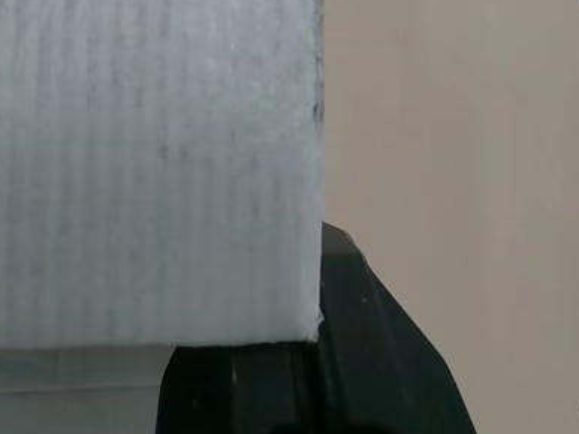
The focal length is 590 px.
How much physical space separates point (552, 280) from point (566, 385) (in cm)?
2.6

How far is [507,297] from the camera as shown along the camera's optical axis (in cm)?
15.5

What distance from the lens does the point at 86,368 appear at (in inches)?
4.16

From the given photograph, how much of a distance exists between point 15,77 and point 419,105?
126 mm

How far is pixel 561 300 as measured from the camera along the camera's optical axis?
0.16 m

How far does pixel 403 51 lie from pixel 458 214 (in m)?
0.05

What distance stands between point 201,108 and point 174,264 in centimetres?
1.6

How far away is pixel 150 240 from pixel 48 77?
0.063 feet

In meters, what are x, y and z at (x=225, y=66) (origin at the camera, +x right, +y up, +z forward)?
(-0.006, 0.015, 0.057)

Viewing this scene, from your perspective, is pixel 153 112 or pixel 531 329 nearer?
pixel 153 112

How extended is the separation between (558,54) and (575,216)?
53 millimetres

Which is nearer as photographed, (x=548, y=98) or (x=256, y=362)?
(x=256, y=362)

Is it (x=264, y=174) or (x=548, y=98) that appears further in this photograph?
(x=548, y=98)

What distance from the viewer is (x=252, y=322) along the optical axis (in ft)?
0.20

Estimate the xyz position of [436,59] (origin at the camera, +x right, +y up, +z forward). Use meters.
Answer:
(0.042, 0.046, 0.171)

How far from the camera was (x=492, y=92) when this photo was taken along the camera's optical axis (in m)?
0.17

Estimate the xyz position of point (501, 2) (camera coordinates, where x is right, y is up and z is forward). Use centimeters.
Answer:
(6.6, 6.7, 18.5)

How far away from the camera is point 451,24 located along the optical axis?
0.18 metres

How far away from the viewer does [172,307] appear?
5.8 cm

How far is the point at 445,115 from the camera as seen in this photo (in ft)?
0.54

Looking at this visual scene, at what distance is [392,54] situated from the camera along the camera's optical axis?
16.6cm
